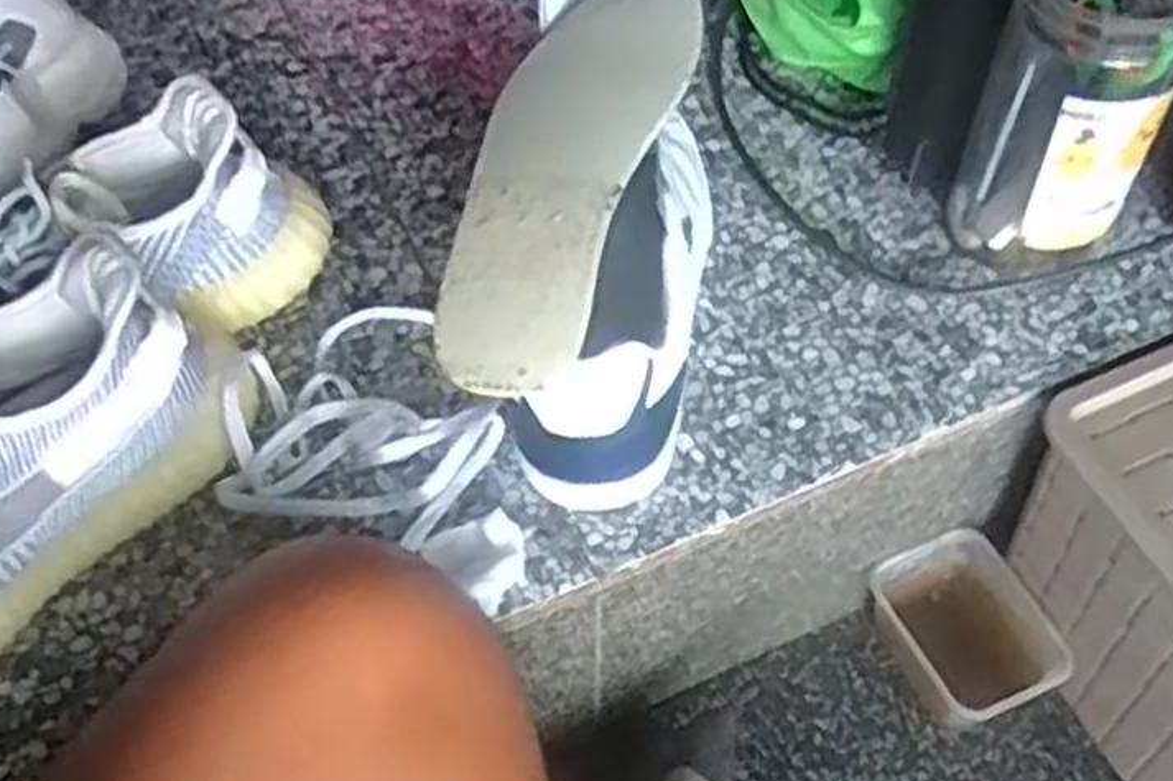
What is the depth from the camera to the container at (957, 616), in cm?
71.6
